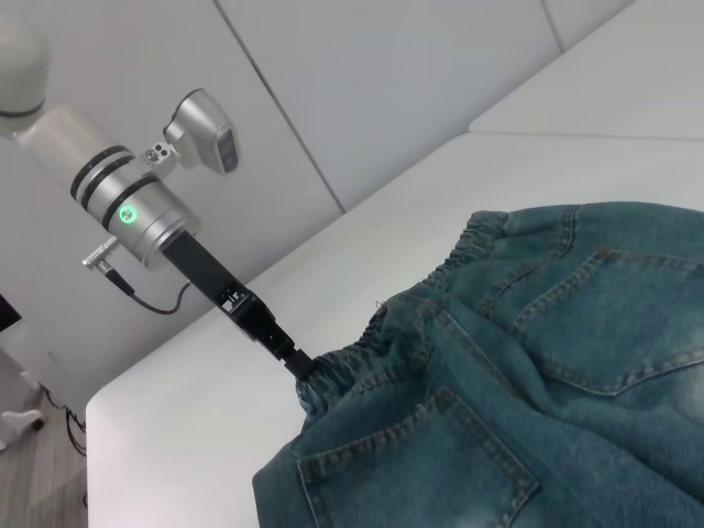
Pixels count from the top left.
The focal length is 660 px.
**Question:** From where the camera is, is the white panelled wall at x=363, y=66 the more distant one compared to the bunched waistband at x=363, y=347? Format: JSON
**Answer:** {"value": true}

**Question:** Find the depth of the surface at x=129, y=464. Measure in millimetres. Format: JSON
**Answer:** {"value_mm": 612}

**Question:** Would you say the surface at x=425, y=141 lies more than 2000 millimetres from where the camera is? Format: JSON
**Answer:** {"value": false}

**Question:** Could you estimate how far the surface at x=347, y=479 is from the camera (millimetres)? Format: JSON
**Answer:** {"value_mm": 429}

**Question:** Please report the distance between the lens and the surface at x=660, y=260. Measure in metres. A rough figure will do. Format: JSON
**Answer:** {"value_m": 0.46}

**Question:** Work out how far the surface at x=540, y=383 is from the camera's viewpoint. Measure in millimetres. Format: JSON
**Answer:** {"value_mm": 416}

